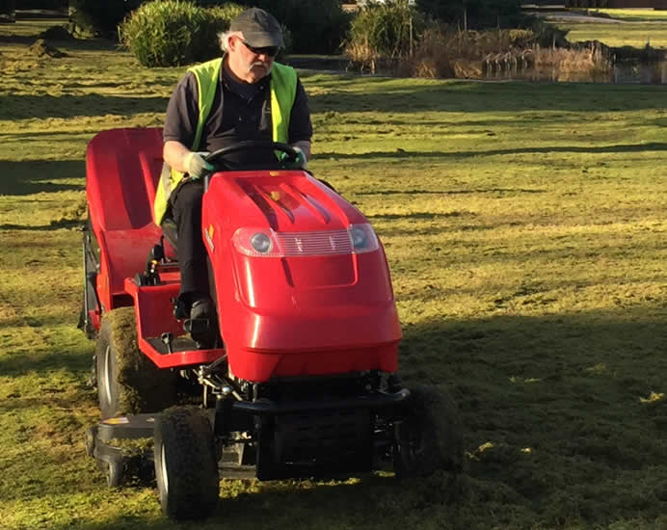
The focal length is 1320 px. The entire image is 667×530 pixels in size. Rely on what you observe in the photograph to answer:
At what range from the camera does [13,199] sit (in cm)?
1227

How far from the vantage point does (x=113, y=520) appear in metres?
4.80

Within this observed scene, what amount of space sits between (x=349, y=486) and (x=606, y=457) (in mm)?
1122

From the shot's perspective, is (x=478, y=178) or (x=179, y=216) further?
(x=478, y=178)

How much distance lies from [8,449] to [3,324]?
223 centimetres

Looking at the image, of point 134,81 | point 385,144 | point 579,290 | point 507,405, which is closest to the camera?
point 507,405

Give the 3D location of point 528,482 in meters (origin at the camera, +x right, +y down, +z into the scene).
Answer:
(0.75, 0.84, 5.09)

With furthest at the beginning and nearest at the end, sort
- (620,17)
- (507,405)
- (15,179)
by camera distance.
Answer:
1. (620,17)
2. (15,179)
3. (507,405)

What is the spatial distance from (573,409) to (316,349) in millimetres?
2033

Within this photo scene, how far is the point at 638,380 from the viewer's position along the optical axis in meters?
6.55

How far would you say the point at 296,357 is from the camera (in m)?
4.53

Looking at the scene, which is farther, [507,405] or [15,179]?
[15,179]

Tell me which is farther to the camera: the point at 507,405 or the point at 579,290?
the point at 579,290

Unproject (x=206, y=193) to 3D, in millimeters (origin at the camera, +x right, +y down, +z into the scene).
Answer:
(-493, -279, 5145)

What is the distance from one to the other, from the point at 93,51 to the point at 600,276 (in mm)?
25668

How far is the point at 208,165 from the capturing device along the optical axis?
528 cm

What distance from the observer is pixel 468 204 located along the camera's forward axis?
12.1 m

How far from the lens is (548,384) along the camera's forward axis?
6543 millimetres

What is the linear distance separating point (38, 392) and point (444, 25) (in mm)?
28316

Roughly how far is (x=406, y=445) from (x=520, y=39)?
2883 cm

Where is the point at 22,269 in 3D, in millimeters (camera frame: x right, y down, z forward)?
(-2172, 30, 9242)

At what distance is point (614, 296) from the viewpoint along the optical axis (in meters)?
8.40

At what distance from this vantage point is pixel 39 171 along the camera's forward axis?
1423 centimetres
